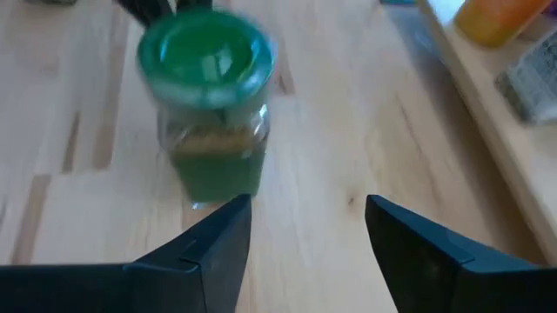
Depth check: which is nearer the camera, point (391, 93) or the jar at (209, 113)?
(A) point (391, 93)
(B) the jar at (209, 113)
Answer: (B) the jar at (209, 113)
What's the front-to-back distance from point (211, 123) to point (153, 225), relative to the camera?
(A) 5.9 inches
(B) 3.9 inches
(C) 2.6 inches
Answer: (C) 2.6 inches
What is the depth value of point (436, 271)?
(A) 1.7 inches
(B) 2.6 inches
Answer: (B) 2.6 inches
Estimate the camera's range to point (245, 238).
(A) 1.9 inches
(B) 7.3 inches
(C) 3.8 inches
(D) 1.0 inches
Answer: (C) 3.8 inches
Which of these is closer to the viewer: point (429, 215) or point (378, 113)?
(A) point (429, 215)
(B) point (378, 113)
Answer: (A) point (429, 215)
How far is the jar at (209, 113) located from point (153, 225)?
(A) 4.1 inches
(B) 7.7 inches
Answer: (A) 4.1 inches
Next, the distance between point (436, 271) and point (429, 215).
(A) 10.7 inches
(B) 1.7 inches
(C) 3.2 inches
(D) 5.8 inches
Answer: (D) 5.8 inches
